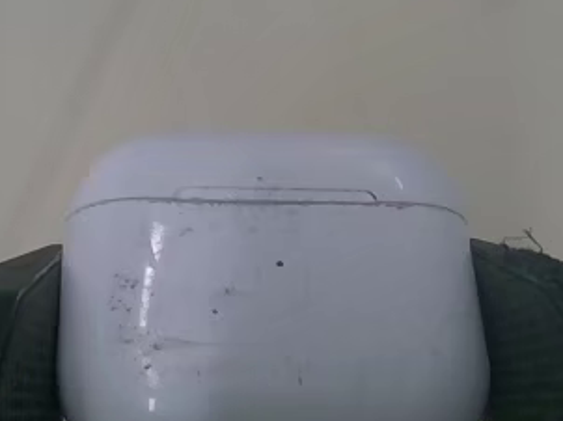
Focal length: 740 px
spatial distance the white earbud case @ [274, 308] to pixel [144, 405]: 1.7 centimeters
pixel [189, 176]–pixel [233, 315] distance: 1.8 centimeters
pixel [144, 405]-pixel [86, 84] closer to camera: Pixel [144, 405]
the white earbud case @ [274, 308] distance from viewpoint: 7.9 centimeters
measured distance pixel [92, 392] to pixel [86, 84]: 19.1 centimeters
pixel [508, 347]–pixel [366, 203] distance: 2.2 centimeters
